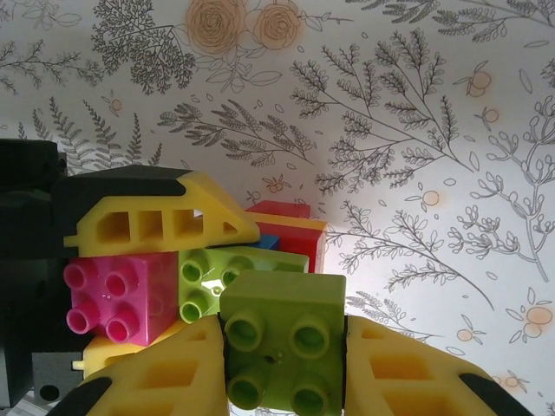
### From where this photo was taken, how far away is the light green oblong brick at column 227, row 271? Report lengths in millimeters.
119 millimeters

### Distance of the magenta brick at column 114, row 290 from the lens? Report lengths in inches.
4.3 inches

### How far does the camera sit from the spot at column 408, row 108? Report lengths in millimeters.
195 millimeters

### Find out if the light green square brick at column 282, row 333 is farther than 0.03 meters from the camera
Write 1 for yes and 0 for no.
1

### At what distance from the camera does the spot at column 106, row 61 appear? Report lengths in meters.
0.235 meters

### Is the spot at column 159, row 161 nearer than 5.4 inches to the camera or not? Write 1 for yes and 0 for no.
0

